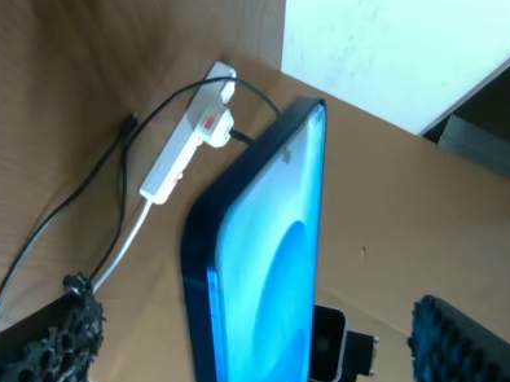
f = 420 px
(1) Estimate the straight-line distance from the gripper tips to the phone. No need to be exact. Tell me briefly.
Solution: Looks like 2 cm.
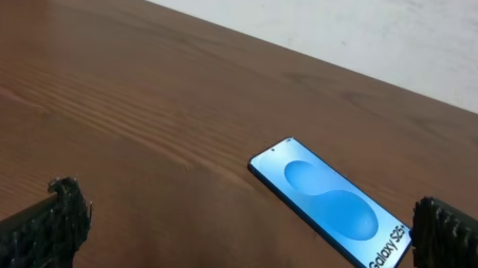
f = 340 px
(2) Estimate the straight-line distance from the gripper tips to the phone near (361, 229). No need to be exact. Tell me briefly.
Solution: Looks like 24 cm.
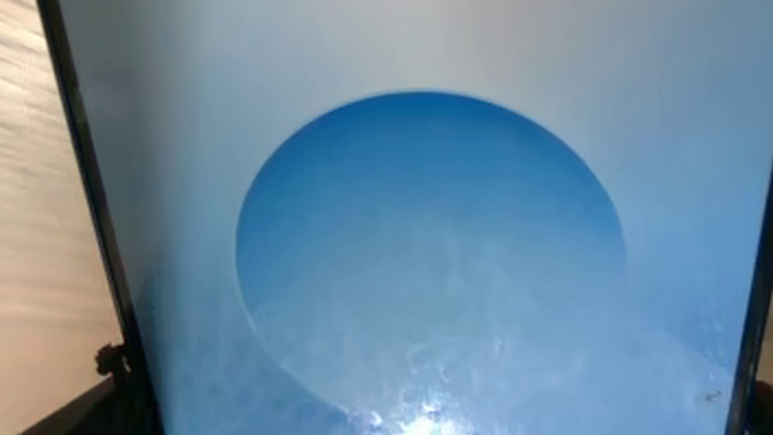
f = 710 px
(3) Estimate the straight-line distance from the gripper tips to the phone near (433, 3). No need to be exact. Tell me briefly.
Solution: Looks like 6 cm.
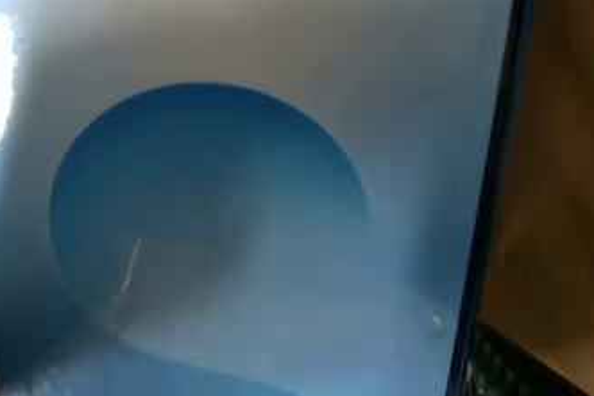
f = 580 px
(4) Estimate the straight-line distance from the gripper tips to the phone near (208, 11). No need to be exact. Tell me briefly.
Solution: Looks like 6 cm.
